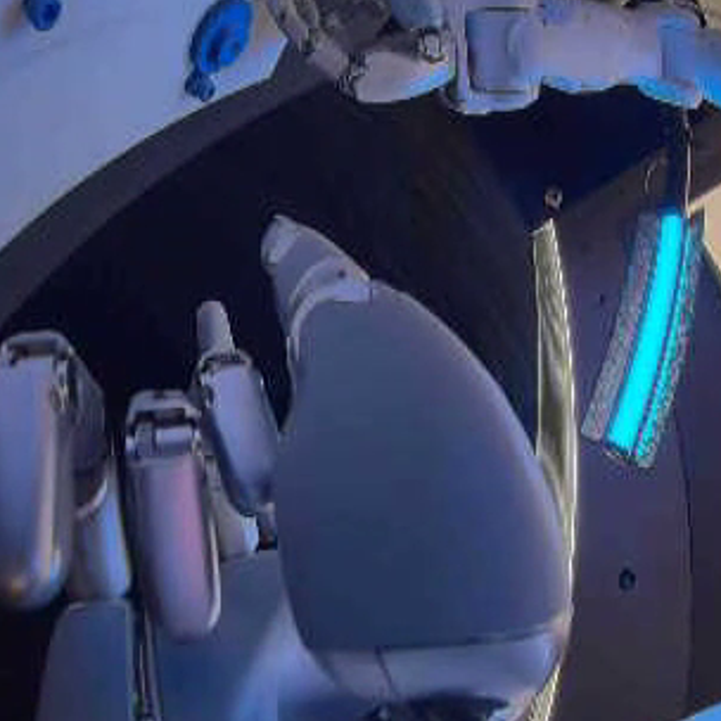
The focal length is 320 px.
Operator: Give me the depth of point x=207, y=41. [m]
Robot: The depth is 0.174 meters.
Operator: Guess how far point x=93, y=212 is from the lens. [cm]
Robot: I'd estimate 21.3 centimeters.
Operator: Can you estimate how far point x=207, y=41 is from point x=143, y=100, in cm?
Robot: Somewhere around 6.1 centimeters.
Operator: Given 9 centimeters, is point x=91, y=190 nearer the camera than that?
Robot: no
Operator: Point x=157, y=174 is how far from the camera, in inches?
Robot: Maybe 11.1 inches.
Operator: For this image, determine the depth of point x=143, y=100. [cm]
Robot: Maybe 17.0 centimeters.
